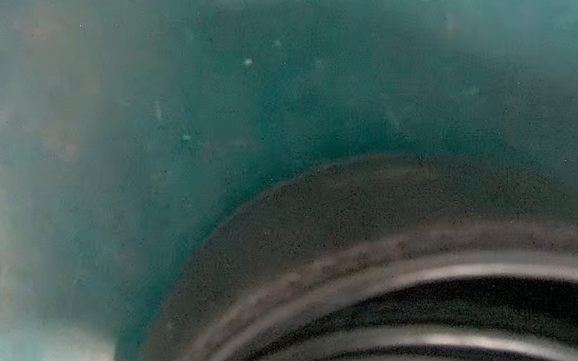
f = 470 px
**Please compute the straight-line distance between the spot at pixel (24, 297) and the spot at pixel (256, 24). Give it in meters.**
approx. 0.071 meters

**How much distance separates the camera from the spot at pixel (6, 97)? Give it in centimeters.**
approx. 7.6 centimeters

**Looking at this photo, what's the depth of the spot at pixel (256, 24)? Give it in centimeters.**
approx. 8.1 centimeters

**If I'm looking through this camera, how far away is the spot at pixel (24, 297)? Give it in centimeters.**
approx. 9.0 centimeters

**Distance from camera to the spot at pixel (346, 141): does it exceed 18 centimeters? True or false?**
false

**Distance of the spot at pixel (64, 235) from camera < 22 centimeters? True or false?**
true

